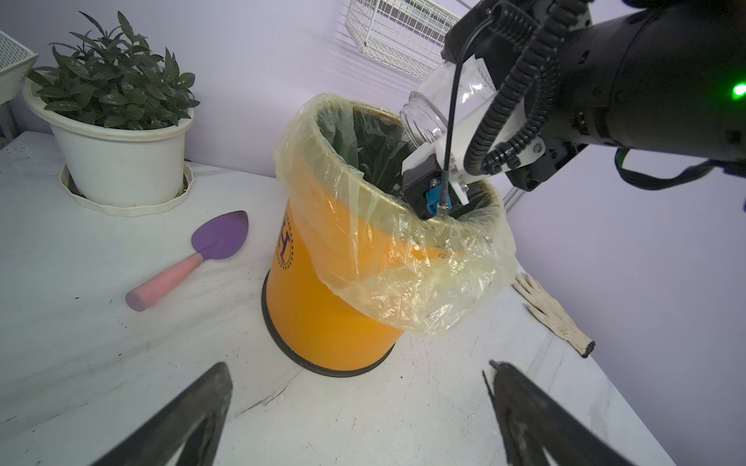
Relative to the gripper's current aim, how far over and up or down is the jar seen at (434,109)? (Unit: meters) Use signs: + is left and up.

[-0.048, 0.075]

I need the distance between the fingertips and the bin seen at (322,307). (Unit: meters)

0.192

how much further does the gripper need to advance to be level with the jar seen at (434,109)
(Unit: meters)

0.141

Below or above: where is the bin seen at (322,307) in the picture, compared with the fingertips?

above

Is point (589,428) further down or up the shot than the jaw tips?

down

